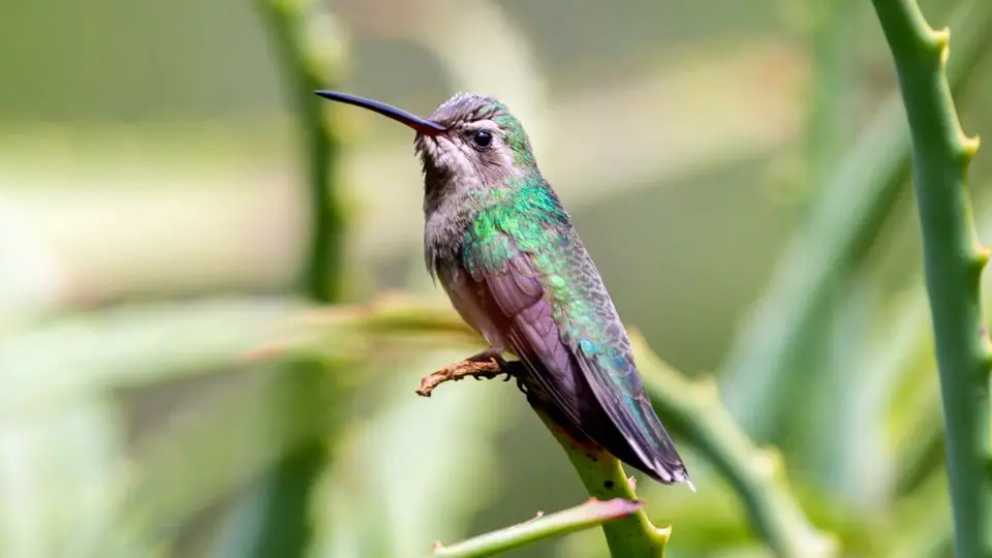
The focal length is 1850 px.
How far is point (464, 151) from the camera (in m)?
0.298
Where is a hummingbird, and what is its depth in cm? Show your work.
Position in the image: (529, 277)
Edges: (349, 94), (659, 482)
Size in pixels = √((659 − 349)² + (482 − 94)²) = 497 px
Physical size ≈ 7.6 cm
Depth = focal length × physical size ÷ size in pixels = 1850 × 7.6 ÷ 497 = 28.3 cm
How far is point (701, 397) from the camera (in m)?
0.348
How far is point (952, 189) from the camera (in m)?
0.279
